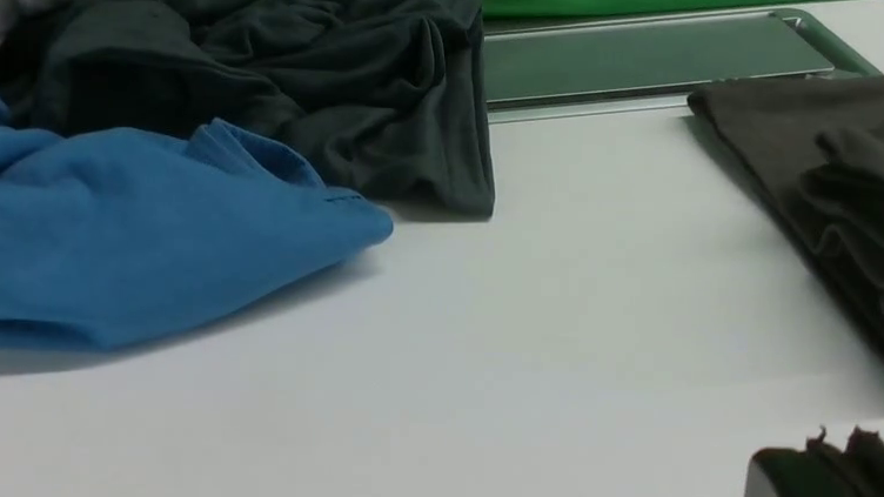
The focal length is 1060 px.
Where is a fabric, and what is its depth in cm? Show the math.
Location: (320, 51)
Opposite edges: (45, 15), (484, 105)
Span in pixels = sqrt((484 - 45)^2 + (105 - 15)^2) = 448 px
Real span: about 21.9 cm
Distance from the camera = focal length * real span / span in pixels = 1060 * 21.9 / 448 = 51.8 cm
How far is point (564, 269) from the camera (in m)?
0.425
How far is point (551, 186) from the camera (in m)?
0.483
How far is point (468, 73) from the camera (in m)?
0.552
